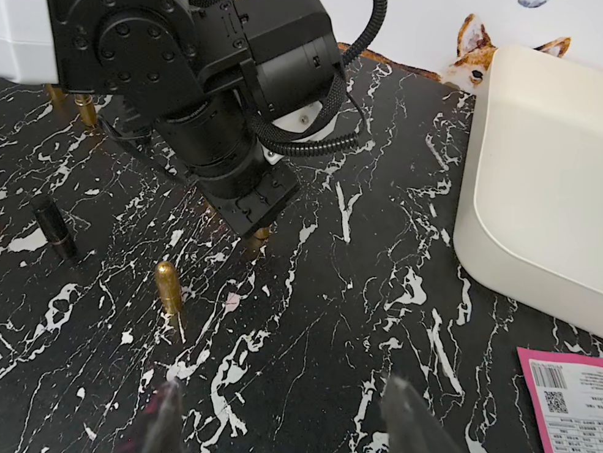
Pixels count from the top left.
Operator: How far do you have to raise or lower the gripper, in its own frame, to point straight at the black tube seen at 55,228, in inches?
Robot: down 5.0 inches
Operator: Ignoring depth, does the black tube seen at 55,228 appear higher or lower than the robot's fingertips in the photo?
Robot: higher
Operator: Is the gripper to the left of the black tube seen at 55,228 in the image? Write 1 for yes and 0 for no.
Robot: 0
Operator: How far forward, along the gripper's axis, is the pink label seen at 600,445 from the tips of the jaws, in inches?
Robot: 6.1 inches
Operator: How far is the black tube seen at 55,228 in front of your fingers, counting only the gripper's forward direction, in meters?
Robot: 0.253 meters
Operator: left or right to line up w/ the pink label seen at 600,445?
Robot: right
